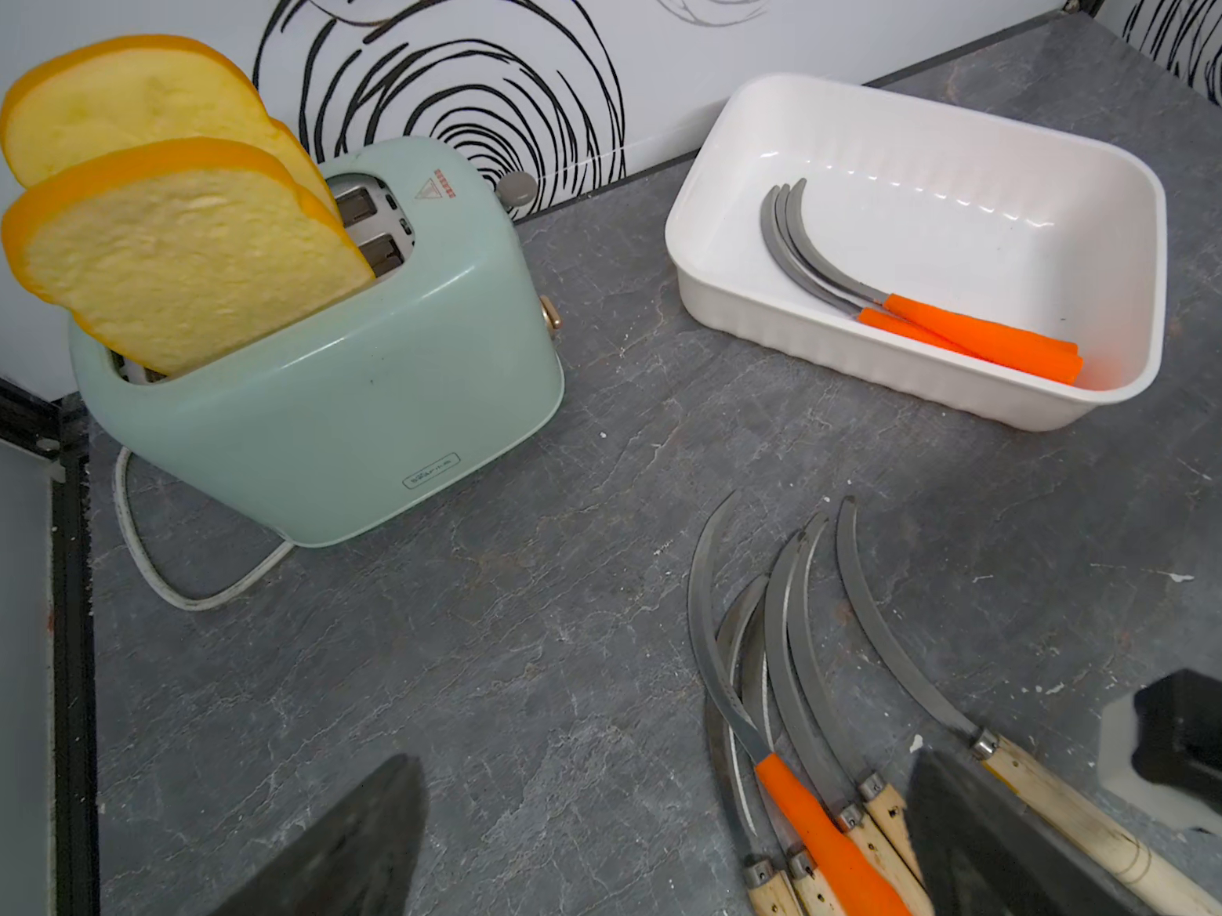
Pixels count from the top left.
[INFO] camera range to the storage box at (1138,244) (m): 0.40
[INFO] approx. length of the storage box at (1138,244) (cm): 35
